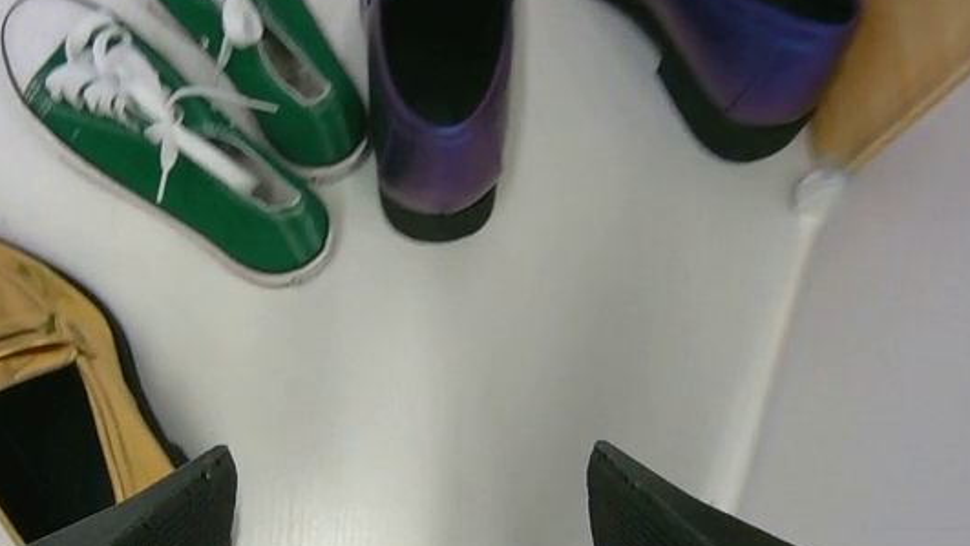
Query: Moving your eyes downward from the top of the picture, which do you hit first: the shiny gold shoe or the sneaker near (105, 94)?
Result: The sneaker.
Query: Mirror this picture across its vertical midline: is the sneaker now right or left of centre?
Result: Right.
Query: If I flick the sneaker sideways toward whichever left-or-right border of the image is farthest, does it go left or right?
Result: Right.
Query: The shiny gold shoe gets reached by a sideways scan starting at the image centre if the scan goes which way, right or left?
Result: Left.
